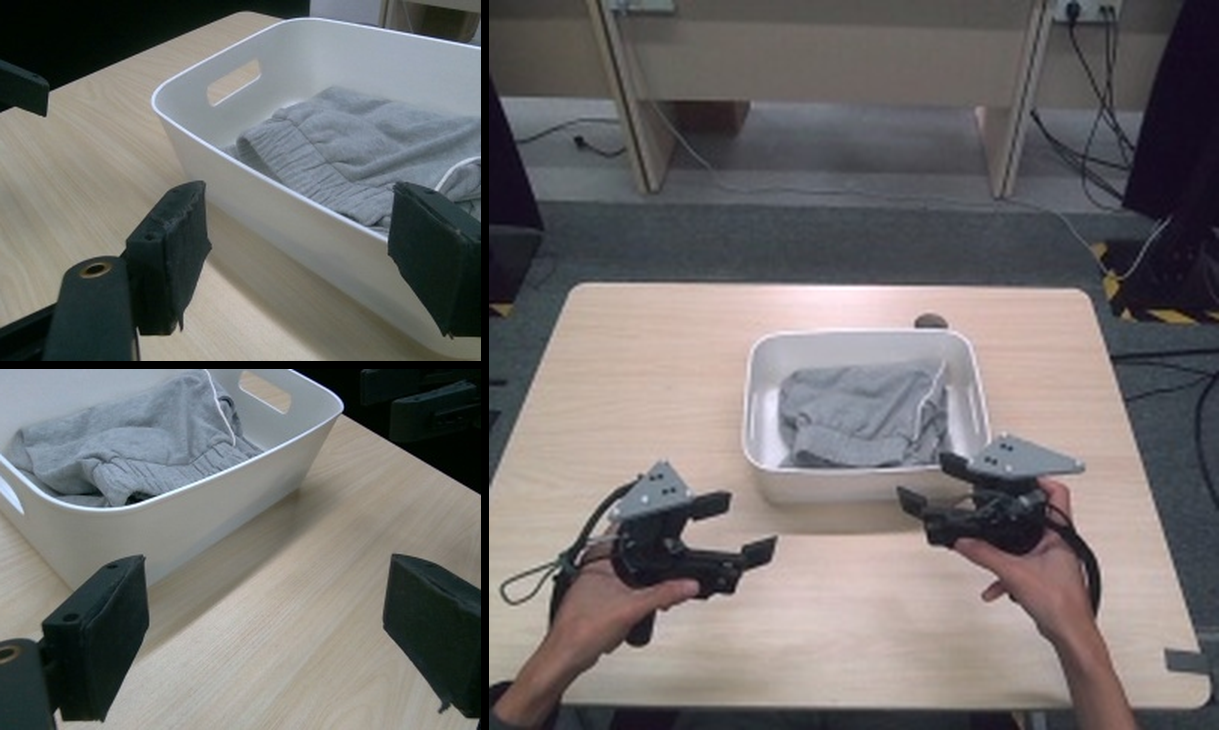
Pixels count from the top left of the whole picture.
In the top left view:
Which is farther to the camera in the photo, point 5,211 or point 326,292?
point 5,211

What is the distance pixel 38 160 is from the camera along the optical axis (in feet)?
1.255

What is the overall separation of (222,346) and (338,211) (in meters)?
0.114

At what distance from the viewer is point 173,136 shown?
0.782 ft

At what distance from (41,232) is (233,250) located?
0.584 feet

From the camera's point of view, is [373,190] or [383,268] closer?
[383,268]

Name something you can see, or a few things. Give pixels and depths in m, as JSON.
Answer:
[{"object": "raised ribbed waistband", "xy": [304, 169], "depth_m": 0.250}]

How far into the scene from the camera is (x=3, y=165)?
386 mm

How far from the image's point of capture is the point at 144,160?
13.91 inches

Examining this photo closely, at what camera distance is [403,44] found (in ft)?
0.890

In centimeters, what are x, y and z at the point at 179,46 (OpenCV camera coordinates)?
(-10.2, -22.7, 56.1)

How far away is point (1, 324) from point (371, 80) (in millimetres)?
364

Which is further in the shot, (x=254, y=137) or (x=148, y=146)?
(x=148, y=146)

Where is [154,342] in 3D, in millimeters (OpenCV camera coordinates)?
(-56, 106, 217)

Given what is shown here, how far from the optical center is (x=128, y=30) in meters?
0.939

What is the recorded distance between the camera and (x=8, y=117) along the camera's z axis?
461 millimetres

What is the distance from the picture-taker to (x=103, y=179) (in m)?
0.341

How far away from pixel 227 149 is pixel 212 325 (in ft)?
0.451
